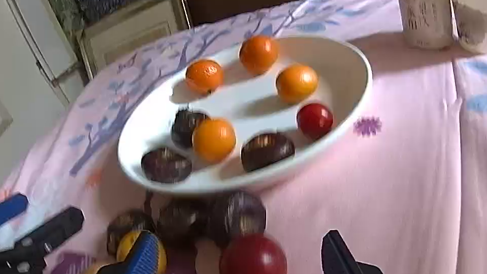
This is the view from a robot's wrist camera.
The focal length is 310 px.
What's the straight distance from the small orange at (215, 139) over to the white oval plate at (246, 100)? Report lengths in centimeters. A rough figure will do. -> 10 centimetres
Is it the small orange at (215, 139) or the white oval plate that's farther from the camera? -> The white oval plate
For a 2 centimetres opening, is the small orange at (215, 139) narrow enough? -> No
